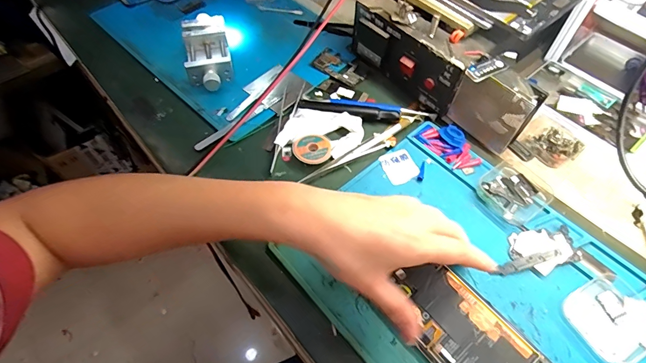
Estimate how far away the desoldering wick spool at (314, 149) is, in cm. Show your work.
Endpoints: (291, 149), (332, 149)
Real size ≈ 4.7 cm
Apparent size = 332 − 291 = 41 px
Focal length ≈ 370 px
Distance from the camera = focal length × real size / apparent size = 370 × 4.7 / 41 = 42.4 cm
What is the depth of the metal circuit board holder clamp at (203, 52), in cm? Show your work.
Endpoints: (199, 14), (214, 92)
Real size ≈ 10.7 cm
Apparent size = √((214 − 199)² + (92 − 14)²) = 79 px
Distance from the camera = focal length × real size / apparent size = 370 × 10.7 / 79 = 50.1 cm
